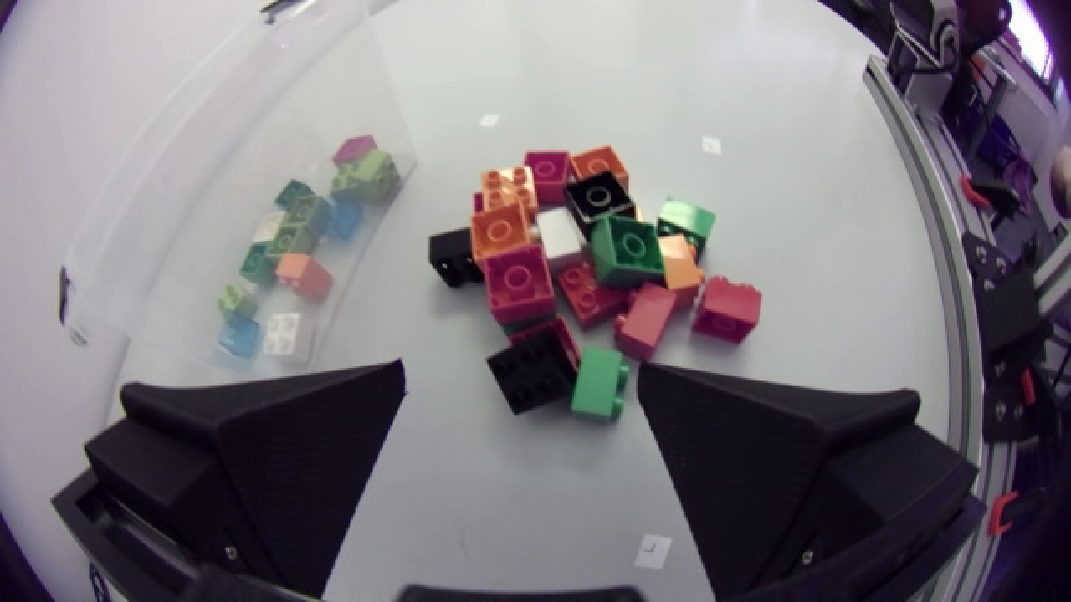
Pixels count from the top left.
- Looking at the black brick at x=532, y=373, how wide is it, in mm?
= 35
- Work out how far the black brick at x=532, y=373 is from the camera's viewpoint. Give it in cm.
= 17
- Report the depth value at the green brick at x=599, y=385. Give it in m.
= 0.17
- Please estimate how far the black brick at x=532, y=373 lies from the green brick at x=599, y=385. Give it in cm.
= 3
